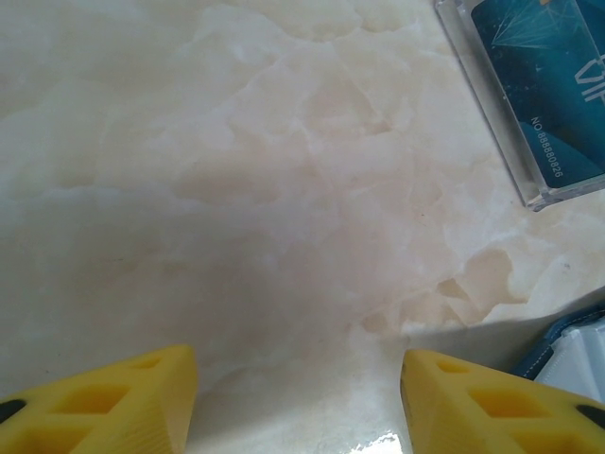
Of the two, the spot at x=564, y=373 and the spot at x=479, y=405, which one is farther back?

spot at x=564, y=373

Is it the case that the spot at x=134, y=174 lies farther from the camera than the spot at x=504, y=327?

No

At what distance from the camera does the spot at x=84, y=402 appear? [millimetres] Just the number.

71

